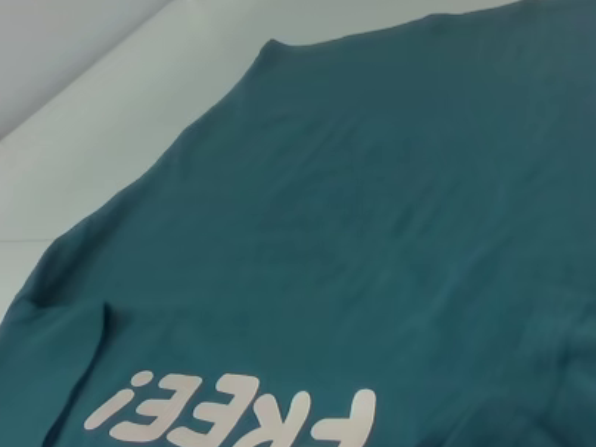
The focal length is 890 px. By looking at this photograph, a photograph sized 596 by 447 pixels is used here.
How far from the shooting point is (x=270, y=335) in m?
0.501

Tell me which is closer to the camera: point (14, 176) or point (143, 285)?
point (143, 285)

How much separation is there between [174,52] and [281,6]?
0.453ft

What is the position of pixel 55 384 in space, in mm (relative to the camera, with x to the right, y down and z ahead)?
(-150, 99, 541)

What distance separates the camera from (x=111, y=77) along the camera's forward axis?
1.108m

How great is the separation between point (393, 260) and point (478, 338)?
3.88 inches

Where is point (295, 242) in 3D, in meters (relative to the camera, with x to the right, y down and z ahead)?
(-0.001, 0.012, 0.581)

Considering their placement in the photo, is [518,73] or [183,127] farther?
[183,127]

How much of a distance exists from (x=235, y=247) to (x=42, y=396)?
0.161 metres

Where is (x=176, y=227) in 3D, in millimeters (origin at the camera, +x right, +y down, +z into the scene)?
(-91, 3, 669)

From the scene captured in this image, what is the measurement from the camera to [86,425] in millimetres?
491

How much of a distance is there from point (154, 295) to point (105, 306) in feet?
0.127

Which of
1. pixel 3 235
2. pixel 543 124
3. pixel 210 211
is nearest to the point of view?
pixel 543 124

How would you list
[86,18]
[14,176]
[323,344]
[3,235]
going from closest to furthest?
[323,344]
[3,235]
[14,176]
[86,18]

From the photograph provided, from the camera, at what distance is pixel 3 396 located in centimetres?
55.3

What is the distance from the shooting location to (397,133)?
2.157 feet

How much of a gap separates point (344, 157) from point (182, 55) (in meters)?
0.463

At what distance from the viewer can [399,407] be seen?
0.410 meters

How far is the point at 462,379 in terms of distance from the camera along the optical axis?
41.0 cm

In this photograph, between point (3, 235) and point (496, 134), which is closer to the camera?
point (496, 134)

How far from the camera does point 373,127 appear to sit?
26.81 inches

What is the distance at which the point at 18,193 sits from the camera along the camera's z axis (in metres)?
0.878

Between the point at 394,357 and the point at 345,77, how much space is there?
398 mm
